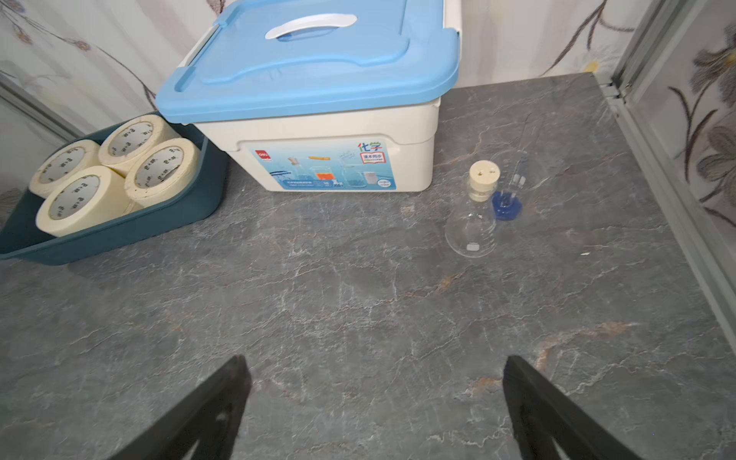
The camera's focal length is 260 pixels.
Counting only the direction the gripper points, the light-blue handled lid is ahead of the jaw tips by 26.2 cm.
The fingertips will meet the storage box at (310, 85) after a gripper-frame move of 6.2 cm left, 8.8 cm up and 21.4 cm forward.
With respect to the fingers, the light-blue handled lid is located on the left.
